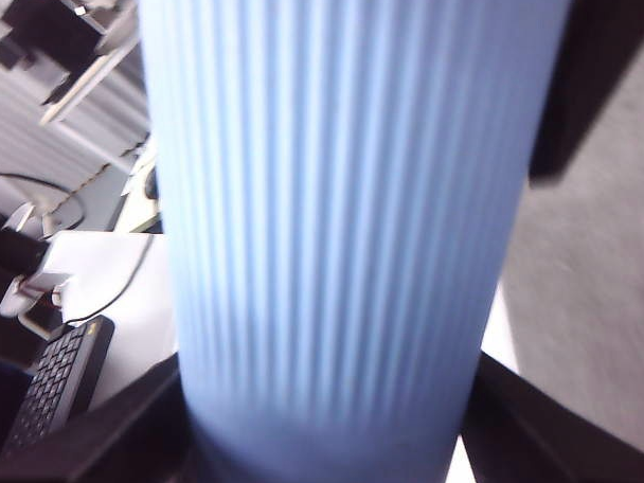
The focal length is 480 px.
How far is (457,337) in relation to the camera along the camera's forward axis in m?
0.081

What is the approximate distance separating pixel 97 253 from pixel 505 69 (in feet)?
2.889

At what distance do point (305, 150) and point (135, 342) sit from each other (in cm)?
64.8

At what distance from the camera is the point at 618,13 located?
0.069 metres

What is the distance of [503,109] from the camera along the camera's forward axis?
0.065 metres

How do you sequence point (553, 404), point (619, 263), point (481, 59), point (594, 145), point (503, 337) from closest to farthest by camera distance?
point (481, 59) → point (553, 404) → point (619, 263) → point (503, 337) → point (594, 145)

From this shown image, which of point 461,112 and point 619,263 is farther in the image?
point 619,263

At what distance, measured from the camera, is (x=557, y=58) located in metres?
0.072

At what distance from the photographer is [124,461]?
8.1cm

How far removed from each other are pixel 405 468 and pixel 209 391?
39 mm

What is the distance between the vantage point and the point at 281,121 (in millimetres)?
62

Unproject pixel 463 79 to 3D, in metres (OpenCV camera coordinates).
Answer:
(0.018, -0.020, 0.060)

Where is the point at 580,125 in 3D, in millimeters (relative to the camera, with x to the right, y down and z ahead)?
(42, -19, 78)

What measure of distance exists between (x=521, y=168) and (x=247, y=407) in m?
0.059

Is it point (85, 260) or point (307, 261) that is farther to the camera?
point (85, 260)

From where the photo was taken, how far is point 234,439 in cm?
8.5

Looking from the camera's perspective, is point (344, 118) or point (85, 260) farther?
point (85, 260)

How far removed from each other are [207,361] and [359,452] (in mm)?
31

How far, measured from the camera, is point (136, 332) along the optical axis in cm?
65.8

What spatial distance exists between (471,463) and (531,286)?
0.243 m

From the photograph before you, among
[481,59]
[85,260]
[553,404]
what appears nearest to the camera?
[481,59]

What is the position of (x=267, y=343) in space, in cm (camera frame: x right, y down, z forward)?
(-0.9, 1.6, 7.5)

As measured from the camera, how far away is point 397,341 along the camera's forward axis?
0.250 feet
